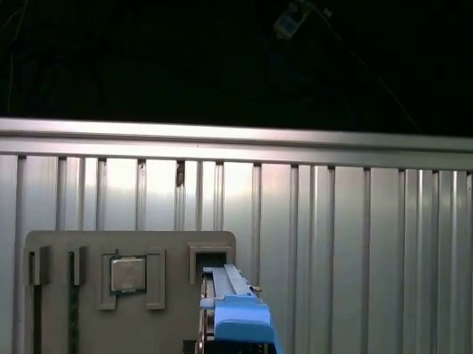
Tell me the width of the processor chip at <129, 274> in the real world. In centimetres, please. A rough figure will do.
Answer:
I'd say 3 centimetres.
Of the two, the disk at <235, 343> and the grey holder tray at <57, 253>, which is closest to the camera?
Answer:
The closer one is the disk.
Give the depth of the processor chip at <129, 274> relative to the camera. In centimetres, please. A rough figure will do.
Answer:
The depth is 35 centimetres.
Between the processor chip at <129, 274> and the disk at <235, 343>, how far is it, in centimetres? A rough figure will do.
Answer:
Close to 25 centimetres.
